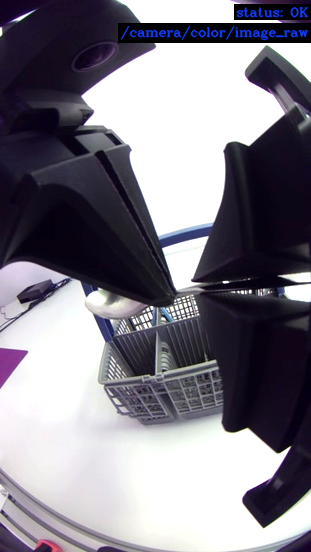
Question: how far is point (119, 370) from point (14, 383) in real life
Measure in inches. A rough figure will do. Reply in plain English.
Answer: About 15 inches apart.

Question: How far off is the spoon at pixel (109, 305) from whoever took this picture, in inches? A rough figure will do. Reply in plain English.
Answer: Close to 4 inches.

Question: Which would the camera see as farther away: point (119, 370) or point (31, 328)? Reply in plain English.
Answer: Point (31, 328).

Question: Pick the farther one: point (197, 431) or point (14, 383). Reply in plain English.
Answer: Point (14, 383), it's more distant.

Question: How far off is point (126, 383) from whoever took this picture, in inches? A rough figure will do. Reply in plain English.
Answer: 7 inches, roughly.

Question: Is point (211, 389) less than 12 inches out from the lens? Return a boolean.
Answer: true

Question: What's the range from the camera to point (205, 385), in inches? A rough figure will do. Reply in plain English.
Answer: Around 7 inches.

